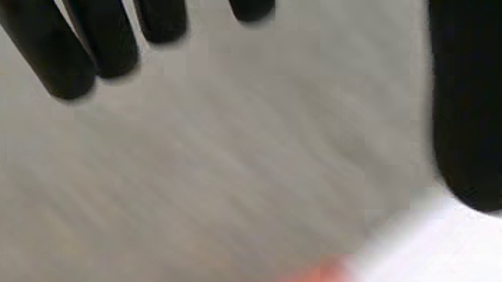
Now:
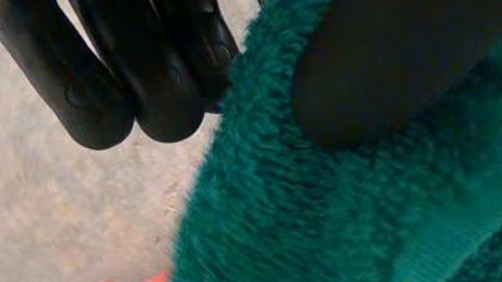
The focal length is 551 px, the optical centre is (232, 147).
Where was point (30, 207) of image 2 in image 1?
[23, 244]
